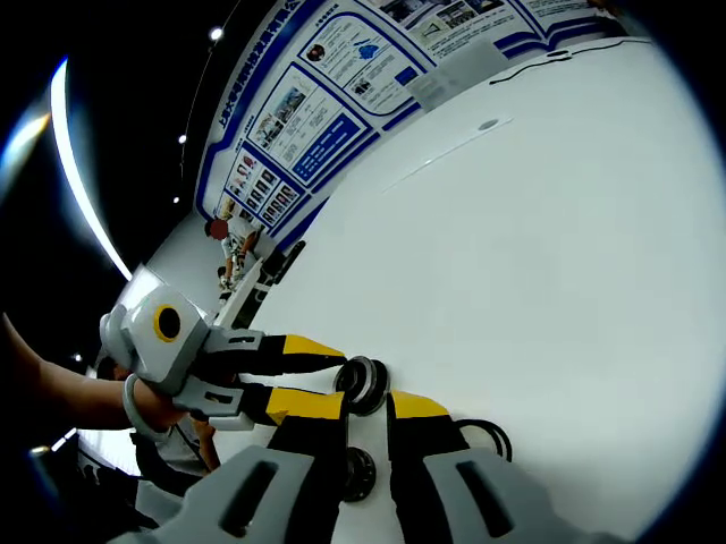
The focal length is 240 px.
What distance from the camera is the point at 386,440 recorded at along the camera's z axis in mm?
126

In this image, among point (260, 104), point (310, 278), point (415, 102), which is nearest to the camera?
point (310, 278)

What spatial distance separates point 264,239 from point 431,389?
8.372 feet

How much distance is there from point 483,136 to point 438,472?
15.70 inches

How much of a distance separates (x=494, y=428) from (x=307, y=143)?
2732 millimetres

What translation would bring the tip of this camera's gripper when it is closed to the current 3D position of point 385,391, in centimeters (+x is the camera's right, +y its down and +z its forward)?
(0.8, 1.4, 2.5)

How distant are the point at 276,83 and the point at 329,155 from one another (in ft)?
3.39

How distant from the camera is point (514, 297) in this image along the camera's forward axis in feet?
0.41

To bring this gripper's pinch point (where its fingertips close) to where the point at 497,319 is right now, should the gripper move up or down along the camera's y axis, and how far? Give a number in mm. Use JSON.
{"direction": "up", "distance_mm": 38}

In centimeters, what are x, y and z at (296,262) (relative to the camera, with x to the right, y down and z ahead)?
(-19.4, -4.7, 63.5)

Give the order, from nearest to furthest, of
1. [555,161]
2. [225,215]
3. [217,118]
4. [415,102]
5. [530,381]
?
[530,381]
[555,161]
[415,102]
[217,118]
[225,215]

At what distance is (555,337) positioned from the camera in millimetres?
92

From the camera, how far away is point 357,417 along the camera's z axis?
0.15 metres

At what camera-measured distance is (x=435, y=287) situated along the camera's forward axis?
186 millimetres

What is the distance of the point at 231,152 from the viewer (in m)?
2.51

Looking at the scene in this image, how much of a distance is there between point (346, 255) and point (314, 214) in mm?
2932

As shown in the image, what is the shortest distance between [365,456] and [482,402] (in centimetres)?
7.7

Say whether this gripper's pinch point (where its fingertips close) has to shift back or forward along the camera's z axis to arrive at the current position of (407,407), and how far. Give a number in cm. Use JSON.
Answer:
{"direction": "back", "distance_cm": 3.1}

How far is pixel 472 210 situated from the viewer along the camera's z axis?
8.22 inches

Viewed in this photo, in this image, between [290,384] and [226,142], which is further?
[226,142]

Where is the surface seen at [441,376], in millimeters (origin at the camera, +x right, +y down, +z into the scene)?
(44, 58, 131)

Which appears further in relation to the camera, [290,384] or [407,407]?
[290,384]

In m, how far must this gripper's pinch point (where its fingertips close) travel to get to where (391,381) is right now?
0.04

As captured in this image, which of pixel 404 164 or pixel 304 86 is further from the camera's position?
pixel 304 86

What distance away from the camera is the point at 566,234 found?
115mm

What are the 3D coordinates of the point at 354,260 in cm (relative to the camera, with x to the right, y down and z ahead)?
(-1.9, -2.8, 34.2)

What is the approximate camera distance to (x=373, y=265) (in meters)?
0.29
